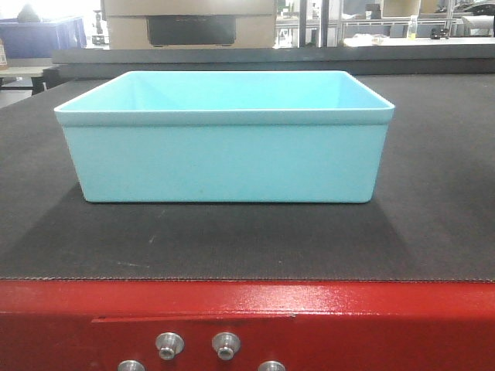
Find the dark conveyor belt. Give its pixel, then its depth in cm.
(431, 202), 39.4 cm
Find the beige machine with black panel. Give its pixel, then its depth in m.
(131, 24), 1.094 m
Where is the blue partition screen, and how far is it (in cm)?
(19, 39), 177.0 cm
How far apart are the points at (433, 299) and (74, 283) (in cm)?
26.3
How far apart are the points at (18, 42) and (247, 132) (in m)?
1.900
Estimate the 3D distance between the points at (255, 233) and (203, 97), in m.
0.299
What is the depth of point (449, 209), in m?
0.380
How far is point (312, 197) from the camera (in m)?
0.386
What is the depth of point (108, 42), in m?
1.106
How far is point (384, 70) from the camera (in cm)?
107.4
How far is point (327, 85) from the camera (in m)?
0.566
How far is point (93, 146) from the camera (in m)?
0.369
